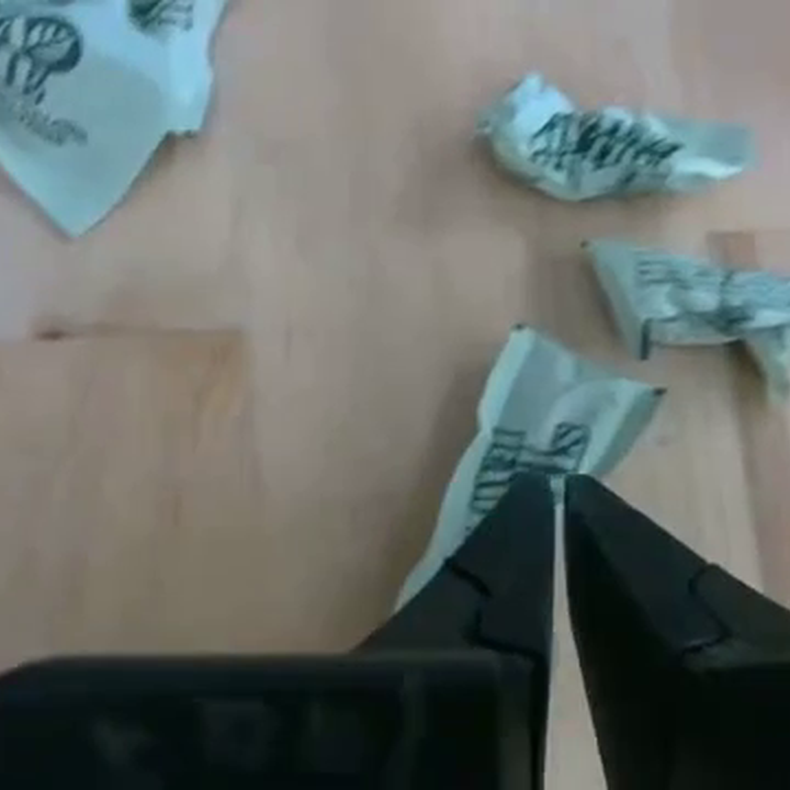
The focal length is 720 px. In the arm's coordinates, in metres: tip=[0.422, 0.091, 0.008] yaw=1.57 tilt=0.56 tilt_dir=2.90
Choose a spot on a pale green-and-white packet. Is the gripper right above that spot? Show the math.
Pale green-and-white packet: at (604, 152)
Spot straight below the gripper: (549, 515)
Gap right in the picture ≈ 0.009 m
Gap up in the picture ≈ 0.066 m
Picture right, in the arm's axes = (cos(yaw), sin(yaw)) = (cos(1.57), sin(1.57)) = (0.001, 1.000)
Picture up, in the arm's axes = (-sin(yaw), cos(yaw)) = (-1.000, 0.001)
Move = gap right · picture right + gap up · picture up = 0.009 · (0.001, 1.000) + 0.066 · (-1.000, 0.001) = (-0.066, 0.009) m
Goal = tip + move = (0.422, 0.091) + (-0.066, 0.009) = (0.356, 0.100) m
Distance to move = √((-0.066)² + 0.009²) = 0.067 m
Lined up (within 0.02 m)? 0.067 ≥ 0.02, so no
